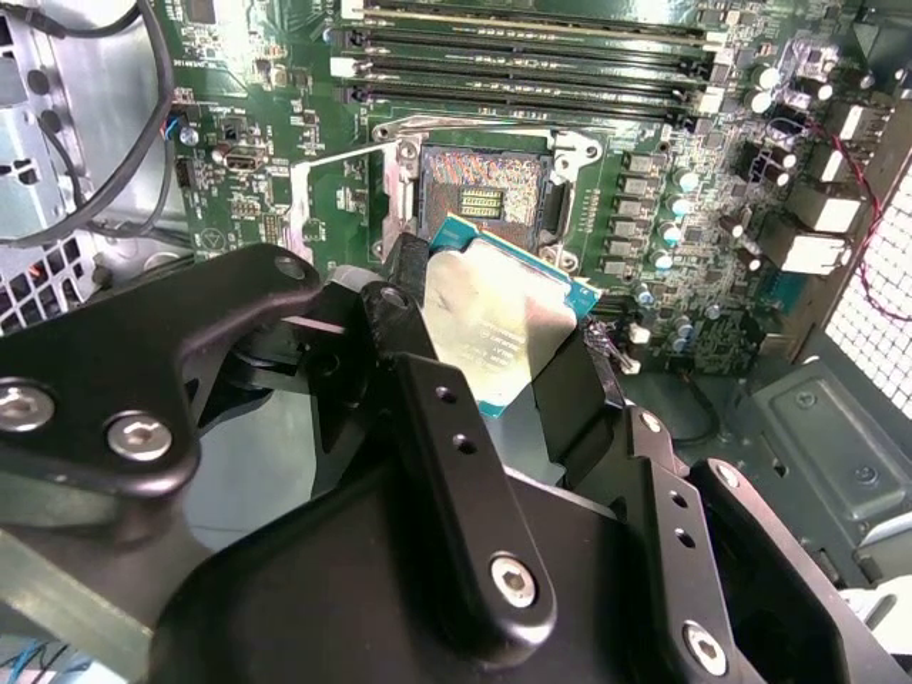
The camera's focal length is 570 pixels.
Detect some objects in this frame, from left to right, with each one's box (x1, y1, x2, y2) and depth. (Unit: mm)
black cable: [147, 228, 192, 249]; 297 mm
green computer motherboard: [158, 0, 884, 373]; 253 mm
black cable: [673, 375, 721, 447]; 300 mm
red wire: [811, 124, 912, 322]; 234 mm

